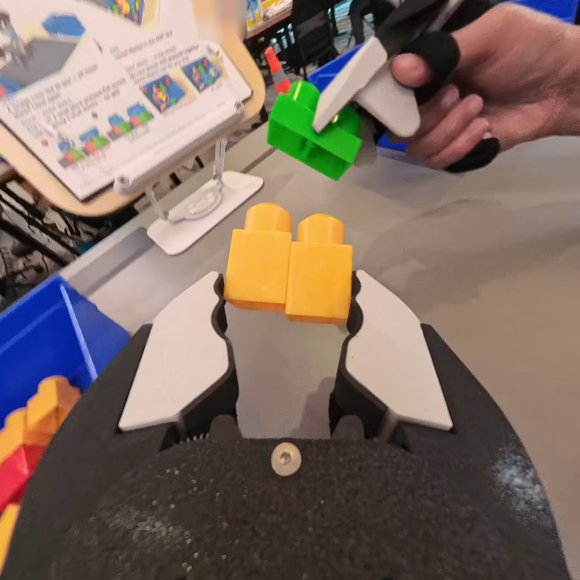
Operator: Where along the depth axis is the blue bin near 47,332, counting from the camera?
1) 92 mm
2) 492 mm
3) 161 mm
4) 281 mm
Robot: 4)
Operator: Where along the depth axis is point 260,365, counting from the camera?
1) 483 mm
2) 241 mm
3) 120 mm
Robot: 2)
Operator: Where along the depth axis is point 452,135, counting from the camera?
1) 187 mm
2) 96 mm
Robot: 1)
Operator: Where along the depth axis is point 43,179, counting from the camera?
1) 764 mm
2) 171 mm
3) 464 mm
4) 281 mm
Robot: 4)
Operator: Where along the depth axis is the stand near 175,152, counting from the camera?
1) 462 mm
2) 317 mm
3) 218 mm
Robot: 2)
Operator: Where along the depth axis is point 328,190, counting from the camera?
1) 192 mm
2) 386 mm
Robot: 2)
